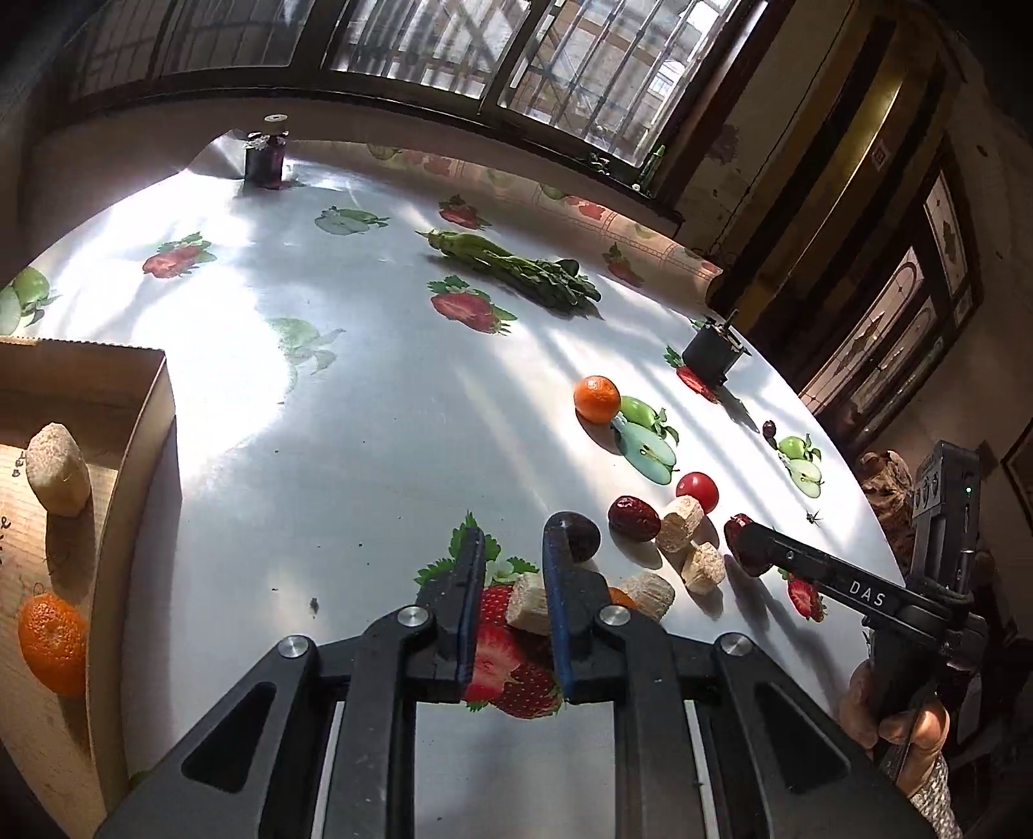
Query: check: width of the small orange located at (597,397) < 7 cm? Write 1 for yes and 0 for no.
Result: 1
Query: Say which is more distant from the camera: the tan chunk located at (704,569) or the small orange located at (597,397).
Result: small orange
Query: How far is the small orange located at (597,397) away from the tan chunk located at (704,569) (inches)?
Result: 5.1
